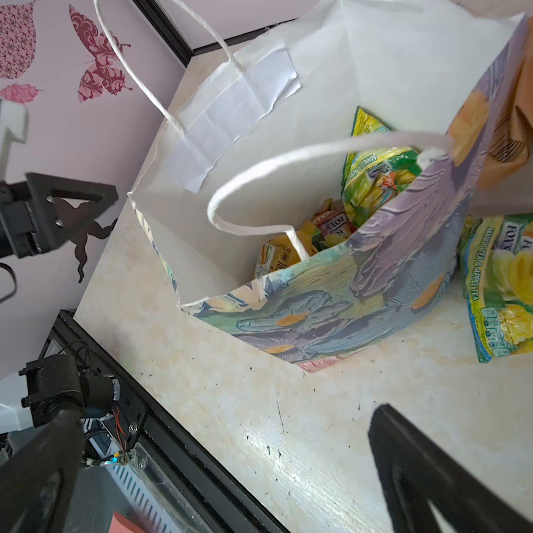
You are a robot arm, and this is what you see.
Question: depth check: moving the green-yellow snack pouch at (x=379, y=170) to the floral paper bag at (x=319, y=304), does it go closer to the camera or farther from it?
Answer: closer

Question: Judging by the image, which way, down or up, should the green-yellow snack pouch at (x=379, y=170) go to reach the floral paper bag at (x=319, y=304)?
Answer: down

Question: Based on the image, should the gripper go right or left to steer clear of the green-yellow snack pouch at (x=379, y=170)?
Answer: left

Question: Which sideways direction, as seen in the image, moves the gripper away from the floral paper bag at (x=319, y=304)?
Answer: left

